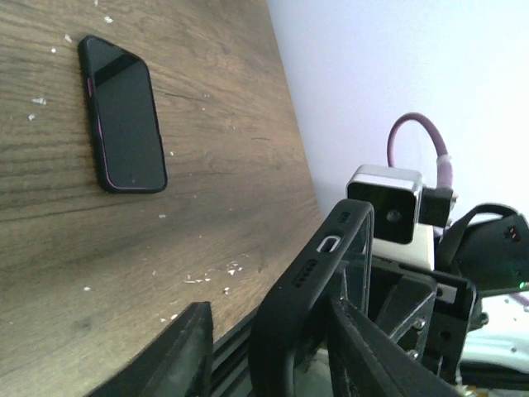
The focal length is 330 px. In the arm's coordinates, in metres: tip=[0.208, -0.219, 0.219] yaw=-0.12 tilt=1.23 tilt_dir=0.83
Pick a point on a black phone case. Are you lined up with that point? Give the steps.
Black phone case: at (87, 74)
Spot straight below the gripper: (269, 319)
Error right in the picture ≈ 0.011 m, ignoring height (the point only appears left of the landing spot because of the viewpoint)
Error up in the picture ≈ 0.222 m
Picture right, in the arm's axes = (cos(yaw), sin(yaw)) = (cos(-0.12), sin(-0.12)) = (0.993, -0.120)
Picture up, in the arm's axes = (-sin(yaw), cos(yaw)) = (0.120, 0.993)
Move = error right * picture right + error up * picture up = 0.011 * (0.993, -0.120) + 0.222 * (0.120, 0.993) = (0.038, 0.219) m
Target = tip + move = (0.208, -0.219) + (0.038, 0.219) = (0.246, 0.000) m
Distance to move = sqrt(0.038^2 + 0.219^2) = 0.222 m
Lined up (within 0.02 m)? 0.222 >= 0.02, so no
